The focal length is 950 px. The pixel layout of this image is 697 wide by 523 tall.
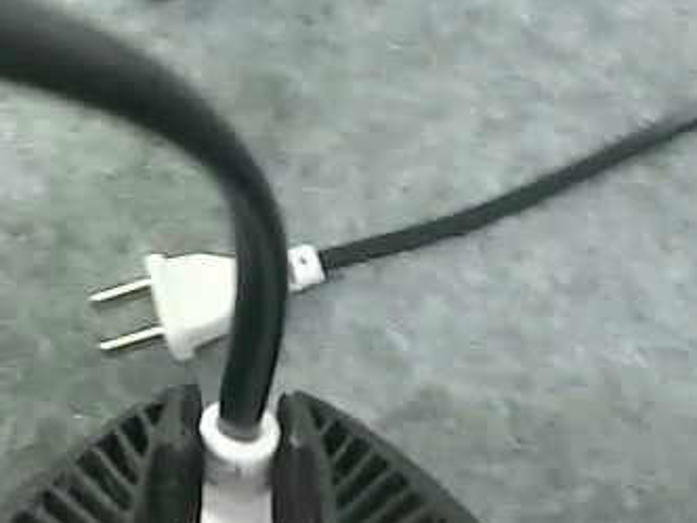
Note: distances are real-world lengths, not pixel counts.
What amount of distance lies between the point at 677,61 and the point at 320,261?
0.360 feet

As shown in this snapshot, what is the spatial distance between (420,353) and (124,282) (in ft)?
0.264

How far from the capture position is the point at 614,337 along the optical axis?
228 millimetres

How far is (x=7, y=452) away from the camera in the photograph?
0.231 meters

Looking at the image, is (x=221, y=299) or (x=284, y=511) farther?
(x=221, y=299)

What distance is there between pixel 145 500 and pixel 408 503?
30 millimetres

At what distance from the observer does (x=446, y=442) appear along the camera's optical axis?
0.221m

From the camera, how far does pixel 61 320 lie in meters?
0.247

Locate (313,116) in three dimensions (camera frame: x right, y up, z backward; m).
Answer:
(-0.010, 0.041, -0.268)

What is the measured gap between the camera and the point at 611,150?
0.250 m

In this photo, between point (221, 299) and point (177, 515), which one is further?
point (221, 299)

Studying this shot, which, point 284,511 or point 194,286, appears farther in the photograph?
point 194,286

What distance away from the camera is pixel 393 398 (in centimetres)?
22.7

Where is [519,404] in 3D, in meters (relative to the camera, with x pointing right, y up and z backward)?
(0.039, -0.033, -0.223)

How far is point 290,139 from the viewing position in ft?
0.871

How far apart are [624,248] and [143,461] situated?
15.9 cm

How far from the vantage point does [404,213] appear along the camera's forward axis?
251 mm
